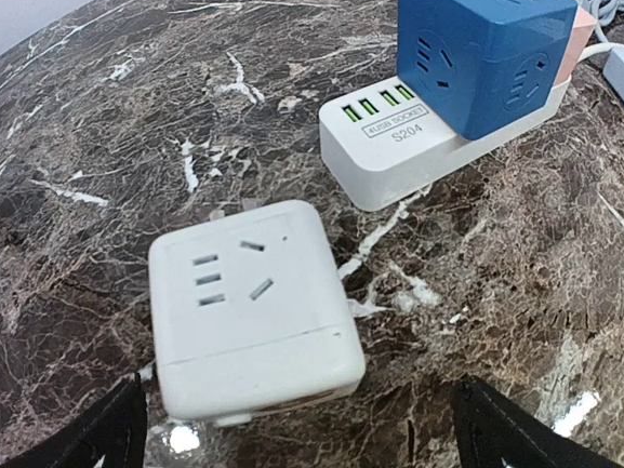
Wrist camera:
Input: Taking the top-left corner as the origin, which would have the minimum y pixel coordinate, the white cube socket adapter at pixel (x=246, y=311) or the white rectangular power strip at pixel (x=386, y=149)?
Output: the white rectangular power strip
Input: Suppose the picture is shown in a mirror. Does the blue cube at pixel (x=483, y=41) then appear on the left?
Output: yes
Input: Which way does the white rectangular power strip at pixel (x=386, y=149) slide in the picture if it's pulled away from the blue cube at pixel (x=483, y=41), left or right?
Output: left
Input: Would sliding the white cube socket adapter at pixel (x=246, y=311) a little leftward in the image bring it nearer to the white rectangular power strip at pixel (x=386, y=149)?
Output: no
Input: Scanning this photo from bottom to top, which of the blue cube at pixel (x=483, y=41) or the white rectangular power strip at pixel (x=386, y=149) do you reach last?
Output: the blue cube
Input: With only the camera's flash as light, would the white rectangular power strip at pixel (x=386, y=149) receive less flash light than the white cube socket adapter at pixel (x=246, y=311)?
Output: yes
